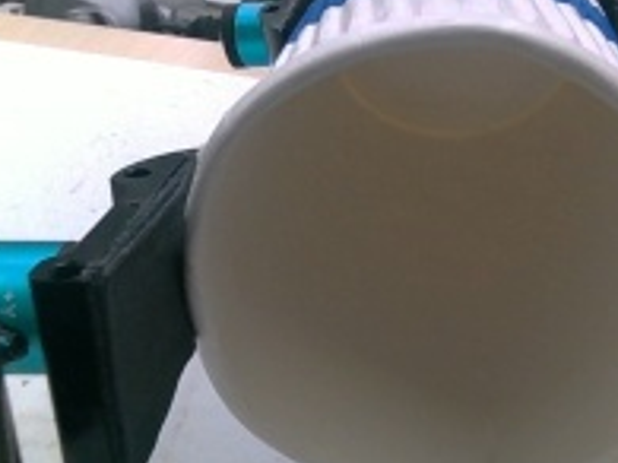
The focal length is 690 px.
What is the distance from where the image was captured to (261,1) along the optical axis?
173 millimetres

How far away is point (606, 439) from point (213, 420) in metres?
0.174

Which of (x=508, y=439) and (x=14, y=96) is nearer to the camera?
(x=508, y=439)

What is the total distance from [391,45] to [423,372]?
0.042 m

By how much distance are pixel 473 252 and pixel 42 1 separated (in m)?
2.041

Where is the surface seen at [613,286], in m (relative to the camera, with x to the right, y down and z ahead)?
(0.035, 0.006, 0.077)

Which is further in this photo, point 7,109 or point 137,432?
point 7,109

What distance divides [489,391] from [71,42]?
1.694 ft

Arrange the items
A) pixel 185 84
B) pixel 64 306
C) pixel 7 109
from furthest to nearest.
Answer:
pixel 185 84 > pixel 7 109 > pixel 64 306

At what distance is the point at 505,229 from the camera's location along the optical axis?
80mm

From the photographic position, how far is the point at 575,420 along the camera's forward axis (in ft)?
0.271

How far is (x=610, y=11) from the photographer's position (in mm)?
122

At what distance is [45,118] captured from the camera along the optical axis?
0.415m

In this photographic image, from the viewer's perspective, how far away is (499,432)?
8.7cm

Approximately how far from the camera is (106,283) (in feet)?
0.227

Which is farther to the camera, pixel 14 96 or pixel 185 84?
pixel 185 84

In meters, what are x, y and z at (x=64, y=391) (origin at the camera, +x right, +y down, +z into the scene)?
(-0.025, 0.016, 0.074)

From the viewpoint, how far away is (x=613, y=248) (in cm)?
7.6

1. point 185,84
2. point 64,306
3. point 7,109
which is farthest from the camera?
point 185,84

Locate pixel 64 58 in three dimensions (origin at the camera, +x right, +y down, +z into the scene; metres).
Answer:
(-0.174, -0.125, 0.500)

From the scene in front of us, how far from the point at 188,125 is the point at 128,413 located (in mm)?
365

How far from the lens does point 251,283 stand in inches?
3.34
